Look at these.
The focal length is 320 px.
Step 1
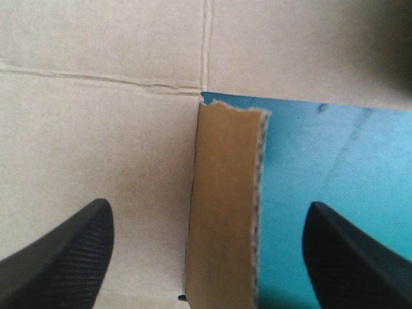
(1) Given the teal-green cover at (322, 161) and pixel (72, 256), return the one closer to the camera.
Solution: Measured from the camera, the closer of the teal-green cover at (322, 161) and pixel (72, 256) is pixel (72, 256).
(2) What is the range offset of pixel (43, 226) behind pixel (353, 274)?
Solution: The range offset of pixel (43, 226) beyond pixel (353, 274) is 0.081 metres.
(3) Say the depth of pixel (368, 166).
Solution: The photo places pixel (368, 166) at a depth of 0.158 metres.
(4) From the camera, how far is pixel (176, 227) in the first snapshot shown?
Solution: The distance from the camera to pixel (176, 227) in the first snapshot shown is 0.169 metres.
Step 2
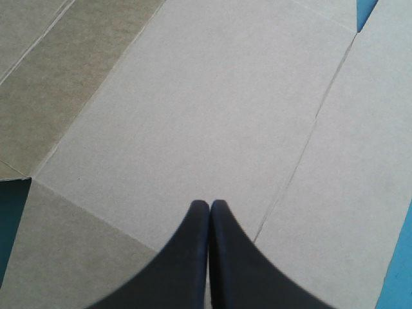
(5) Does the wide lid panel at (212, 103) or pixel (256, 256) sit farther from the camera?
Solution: Looking at the wide lid panel at (212, 103) and pixel (256, 256), the one further back is the wide lid panel at (212, 103).
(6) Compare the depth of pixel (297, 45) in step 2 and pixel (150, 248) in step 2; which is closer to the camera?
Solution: For pixel (297, 45) in step 2 versus pixel (150, 248) in step 2, closer to the camera is pixel (150, 248) in step 2.
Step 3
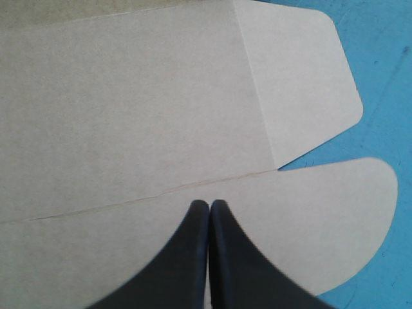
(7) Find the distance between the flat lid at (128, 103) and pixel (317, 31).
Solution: Pixel (317, 31) lies at a distance from the flat lid at (128, 103) of about 0.205 metres.
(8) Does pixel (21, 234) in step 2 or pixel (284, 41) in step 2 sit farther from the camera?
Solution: Of pixel (21, 234) in step 2 and pixel (284, 41) in step 2, the one sitting further away is pixel (284, 41) in step 2.
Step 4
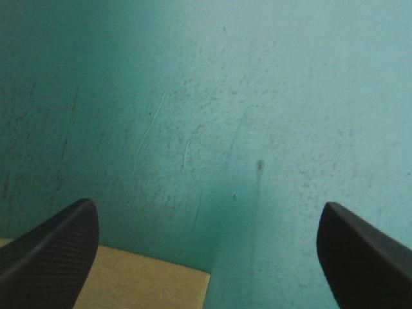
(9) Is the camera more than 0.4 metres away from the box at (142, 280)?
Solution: No.
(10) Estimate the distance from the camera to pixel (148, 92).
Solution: The depth of pixel (148, 92) is 0.320 metres.
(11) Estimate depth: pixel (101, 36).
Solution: Relative to the camera, pixel (101, 36) sits at a depth of 0.333 metres.
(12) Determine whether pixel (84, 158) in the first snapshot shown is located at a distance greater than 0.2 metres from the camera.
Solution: No.
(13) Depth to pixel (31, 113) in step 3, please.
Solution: Relative to the camera, pixel (31, 113) in step 3 sits at a depth of 0.285 metres.
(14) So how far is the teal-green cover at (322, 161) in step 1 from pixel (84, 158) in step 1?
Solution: In the real scene, the teal-green cover at (322, 161) in step 1 and pixel (84, 158) in step 1 are separated by 0.116 metres, point to point.
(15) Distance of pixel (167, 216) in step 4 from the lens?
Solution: Pixel (167, 216) in step 4 appears at a camera distance of 0.300 metres.
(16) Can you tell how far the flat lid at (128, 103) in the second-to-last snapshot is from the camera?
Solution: The range from the camera to the flat lid at (128, 103) in the second-to-last snapshot is 0.291 metres.
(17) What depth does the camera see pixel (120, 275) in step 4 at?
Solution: Pixel (120, 275) in step 4 is at a depth of 0.293 metres.
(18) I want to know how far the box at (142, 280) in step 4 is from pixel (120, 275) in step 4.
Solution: Straight-line distance, the box at (142, 280) in step 4 to pixel (120, 275) in step 4: 0.021 metres.
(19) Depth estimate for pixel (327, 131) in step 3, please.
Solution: The camera sees pixel (327, 131) in step 3 at a depth of 0.295 metres.
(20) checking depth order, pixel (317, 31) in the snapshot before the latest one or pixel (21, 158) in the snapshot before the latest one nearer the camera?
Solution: In the depth comparison of pixel (317, 31) in the snapshot before the latest one and pixel (21, 158) in the snapshot before the latest one, the closer one is pixel (21, 158) in the snapshot before the latest one.
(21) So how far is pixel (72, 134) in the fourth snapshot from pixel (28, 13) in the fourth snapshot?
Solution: The vector from pixel (72, 134) in the fourth snapshot to pixel (28, 13) in the fourth snapshot has a length of 0.144 metres.
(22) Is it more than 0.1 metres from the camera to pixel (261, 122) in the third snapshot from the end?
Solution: Yes.
